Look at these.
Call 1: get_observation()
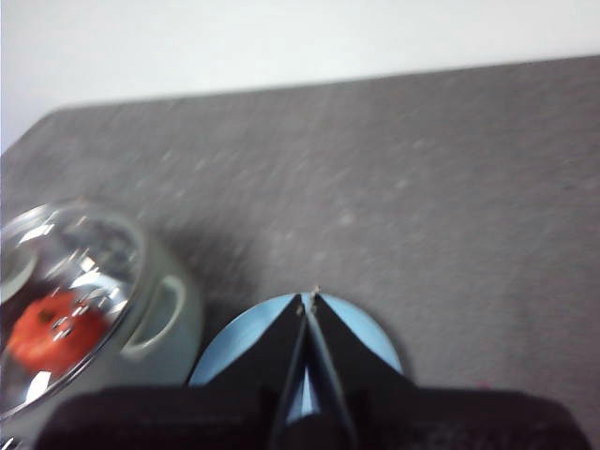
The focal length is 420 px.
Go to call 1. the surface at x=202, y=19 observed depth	74.3 centimetres
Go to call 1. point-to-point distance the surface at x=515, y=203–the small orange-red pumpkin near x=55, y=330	48.6 centimetres
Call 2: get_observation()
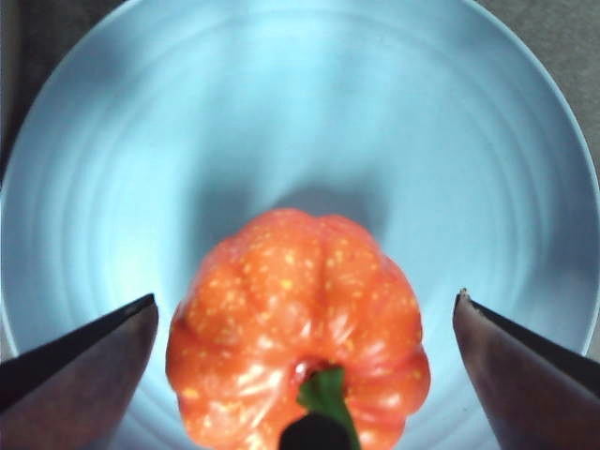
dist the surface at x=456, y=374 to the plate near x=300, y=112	12.2 centimetres
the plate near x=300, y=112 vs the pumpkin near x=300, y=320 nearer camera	the pumpkin
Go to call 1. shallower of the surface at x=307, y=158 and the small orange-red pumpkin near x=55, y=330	the small orange-red pumpkin near x=55, y=330
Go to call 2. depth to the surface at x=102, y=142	15.2 centimetres
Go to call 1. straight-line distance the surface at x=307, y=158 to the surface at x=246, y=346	30.2 centimetres
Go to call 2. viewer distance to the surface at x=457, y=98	15.9 centimetres
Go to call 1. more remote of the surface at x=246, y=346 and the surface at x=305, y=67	the surface at x=305, y=67
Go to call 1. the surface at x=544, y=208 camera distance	46.6 centimetres
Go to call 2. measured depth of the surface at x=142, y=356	11.8 centimetres
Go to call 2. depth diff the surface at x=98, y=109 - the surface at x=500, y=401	3.9 centimetres
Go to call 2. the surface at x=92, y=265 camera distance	16.0 centimetres
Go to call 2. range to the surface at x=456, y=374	17.2 centimetres
